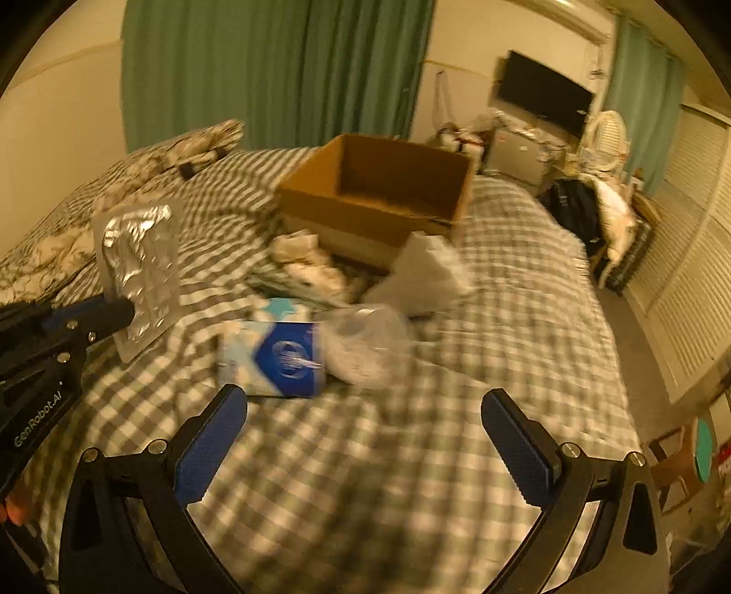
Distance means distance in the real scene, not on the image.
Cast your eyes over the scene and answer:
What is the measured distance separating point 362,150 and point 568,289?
0.377 m

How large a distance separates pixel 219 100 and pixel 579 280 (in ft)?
5.204

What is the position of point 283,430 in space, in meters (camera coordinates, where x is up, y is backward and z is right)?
(-0.081, -0.167, -0.053)

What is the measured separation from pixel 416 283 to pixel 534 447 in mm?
208

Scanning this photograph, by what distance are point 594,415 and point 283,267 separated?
0.361 m

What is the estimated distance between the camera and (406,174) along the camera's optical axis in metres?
0.423

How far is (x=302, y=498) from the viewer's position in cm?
12.7

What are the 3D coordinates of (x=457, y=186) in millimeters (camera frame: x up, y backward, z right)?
(190, -401, 145)

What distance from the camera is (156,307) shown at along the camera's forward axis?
0.158m

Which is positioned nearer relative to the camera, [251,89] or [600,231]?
[600,231]

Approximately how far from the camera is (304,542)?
4.17 inches

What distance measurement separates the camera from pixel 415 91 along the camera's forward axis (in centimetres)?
161.8

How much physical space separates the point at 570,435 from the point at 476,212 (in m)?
0.369

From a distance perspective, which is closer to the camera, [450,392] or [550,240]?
[450,392]

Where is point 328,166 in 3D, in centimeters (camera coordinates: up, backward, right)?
(22.4, -40.7, -5.8)

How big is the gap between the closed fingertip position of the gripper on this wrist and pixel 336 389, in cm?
9.1

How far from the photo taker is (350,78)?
1.620m

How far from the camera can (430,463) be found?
136mm

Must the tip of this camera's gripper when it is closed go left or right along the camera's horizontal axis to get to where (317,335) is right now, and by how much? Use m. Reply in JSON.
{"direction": "left", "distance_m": 0.035}

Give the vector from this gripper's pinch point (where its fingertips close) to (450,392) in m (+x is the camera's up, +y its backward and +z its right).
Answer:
(-0.021, -0.048, 0.056)

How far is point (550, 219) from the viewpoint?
1.208 ft

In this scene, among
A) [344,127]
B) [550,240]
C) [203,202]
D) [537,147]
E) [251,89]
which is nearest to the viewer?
[550,240]

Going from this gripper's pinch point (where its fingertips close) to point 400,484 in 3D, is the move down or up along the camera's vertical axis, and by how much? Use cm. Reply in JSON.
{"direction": "down", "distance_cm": 5.9}

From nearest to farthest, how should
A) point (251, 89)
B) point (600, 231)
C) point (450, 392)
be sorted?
point (450, 392), point (600, 231), point (251, 89)

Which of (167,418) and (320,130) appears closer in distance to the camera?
(167,418)

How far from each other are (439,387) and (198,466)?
0.515ft

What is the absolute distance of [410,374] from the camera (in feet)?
0.669
